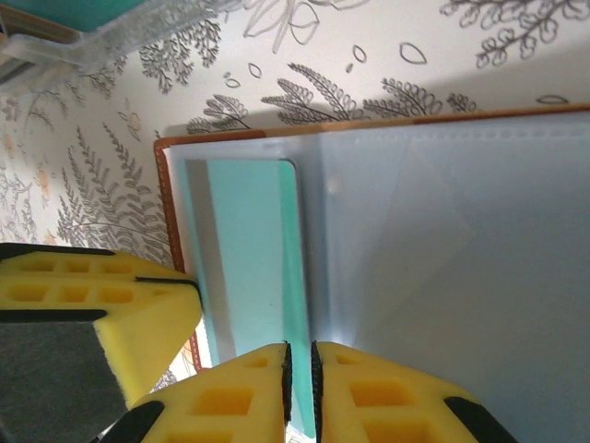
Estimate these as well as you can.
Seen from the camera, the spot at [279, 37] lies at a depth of 0.10 metres.
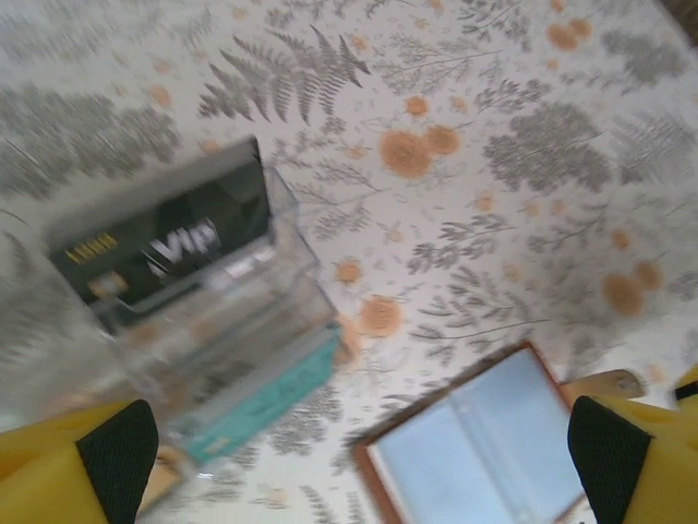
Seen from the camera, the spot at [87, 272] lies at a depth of 0.16 metres.
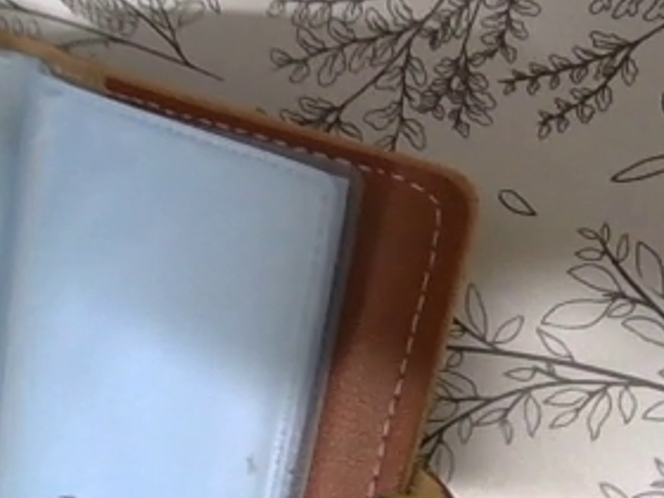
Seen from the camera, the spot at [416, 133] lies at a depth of 0.14 metres.
